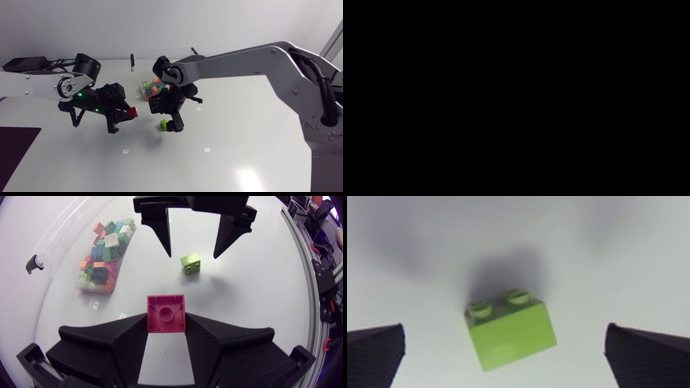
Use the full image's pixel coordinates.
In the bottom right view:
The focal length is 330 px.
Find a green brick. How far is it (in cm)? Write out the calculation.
Location: (509, 330)
Endpoints: (472, 339), (548, 314)
Span in pixels = sqrt((548 - 472)^2 + (339 - 314)^2) = 80 px
Real span ≈ 3.1 cm
Depth = focal length * real span / span in pixels = 330 * 3.1 / 80 = 12.8 cm
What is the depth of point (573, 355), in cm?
16.2
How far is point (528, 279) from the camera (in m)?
0.158
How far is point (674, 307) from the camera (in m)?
0.175
